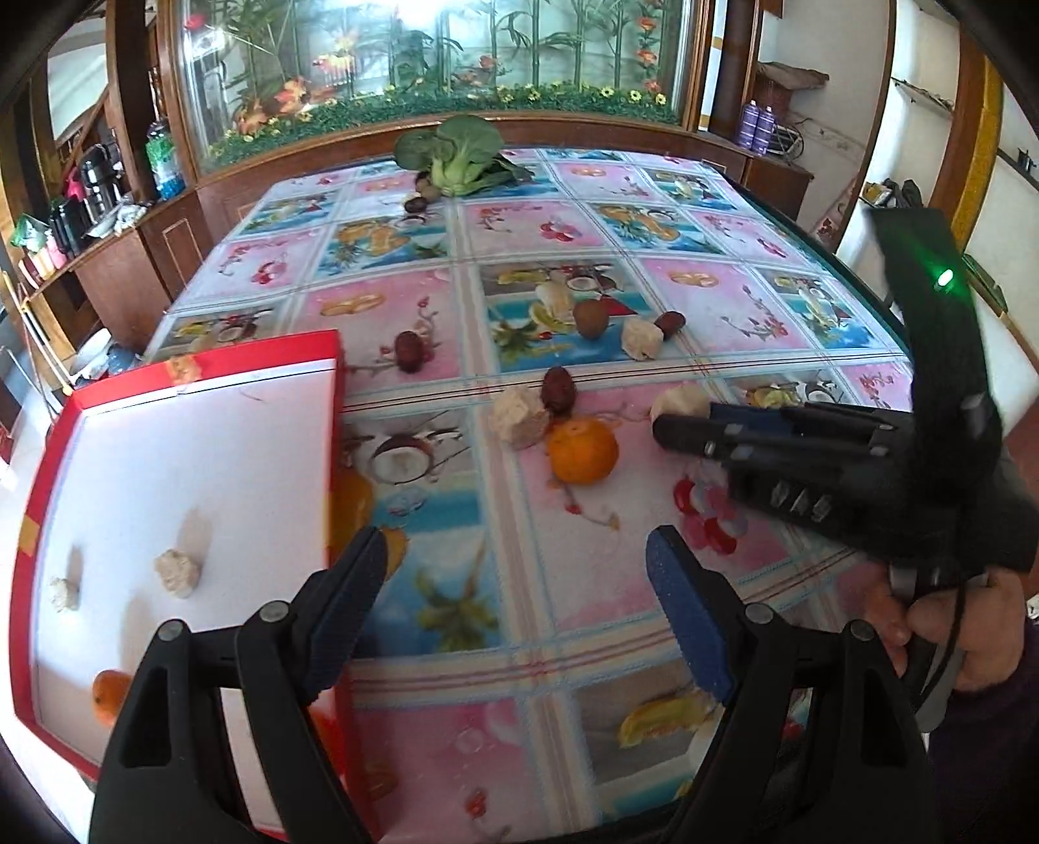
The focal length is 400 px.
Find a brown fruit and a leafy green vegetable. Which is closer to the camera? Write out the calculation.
Brown fruit: pixel (589, 311), depth ≈ 23.4 cm
Leafy green vegetable: pixel (463, 160), depth ≈ 36.7 cm
Comparison: 23.4 < 36.7
Closer: brown fruit
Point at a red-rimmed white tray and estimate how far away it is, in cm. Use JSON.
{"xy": [214, 467], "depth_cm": 16.9}
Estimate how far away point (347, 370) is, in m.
0.23
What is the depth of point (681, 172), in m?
0.50
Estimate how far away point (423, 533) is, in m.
0.17
